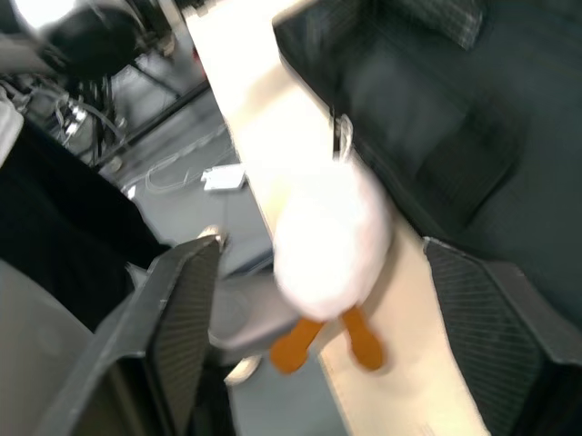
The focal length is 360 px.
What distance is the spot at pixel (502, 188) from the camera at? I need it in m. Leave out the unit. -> 0.185
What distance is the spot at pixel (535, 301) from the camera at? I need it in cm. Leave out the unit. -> 6.7
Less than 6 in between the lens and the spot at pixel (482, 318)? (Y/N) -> Y
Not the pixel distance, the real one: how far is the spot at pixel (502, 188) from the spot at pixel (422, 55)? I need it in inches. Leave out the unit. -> 4.6
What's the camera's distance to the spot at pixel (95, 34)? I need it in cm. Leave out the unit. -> 24.2
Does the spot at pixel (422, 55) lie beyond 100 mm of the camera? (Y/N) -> Y
